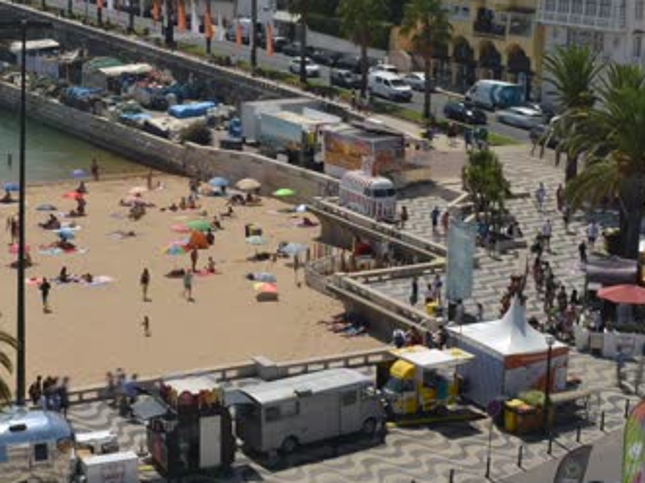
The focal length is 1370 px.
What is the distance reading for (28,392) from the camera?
34123mm

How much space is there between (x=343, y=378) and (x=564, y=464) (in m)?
7.33

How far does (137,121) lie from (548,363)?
47851mm

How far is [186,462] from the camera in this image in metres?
28.1

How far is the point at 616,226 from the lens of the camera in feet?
158

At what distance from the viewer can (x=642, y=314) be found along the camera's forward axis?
125ft

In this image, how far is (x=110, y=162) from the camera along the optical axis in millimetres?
73413

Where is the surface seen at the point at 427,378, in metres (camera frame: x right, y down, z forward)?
(2.36, 3.11, 31.62)

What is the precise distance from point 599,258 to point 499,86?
28.3 metres

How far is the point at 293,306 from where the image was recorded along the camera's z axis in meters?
45.9

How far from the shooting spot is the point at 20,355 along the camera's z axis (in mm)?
30449

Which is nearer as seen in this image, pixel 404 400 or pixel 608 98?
pixel 404 400

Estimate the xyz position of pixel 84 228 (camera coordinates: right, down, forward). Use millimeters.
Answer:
(-10047, -522, 57437)

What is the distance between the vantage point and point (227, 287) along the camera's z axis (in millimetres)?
48477

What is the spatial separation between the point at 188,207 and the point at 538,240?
20.8 meters

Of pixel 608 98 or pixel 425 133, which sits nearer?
pixel 608 98

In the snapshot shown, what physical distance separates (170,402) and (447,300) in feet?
38.4

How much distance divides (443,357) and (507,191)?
15767 millimetres

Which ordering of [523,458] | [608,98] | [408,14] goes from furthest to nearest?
[408,14] > [608,98] > [523,458]

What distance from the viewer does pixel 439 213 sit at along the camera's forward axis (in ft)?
166

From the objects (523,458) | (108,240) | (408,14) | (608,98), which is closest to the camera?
(523,458)

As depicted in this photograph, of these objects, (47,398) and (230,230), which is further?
(230,230)

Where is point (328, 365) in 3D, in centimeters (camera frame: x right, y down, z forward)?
(13, 313, 3504)
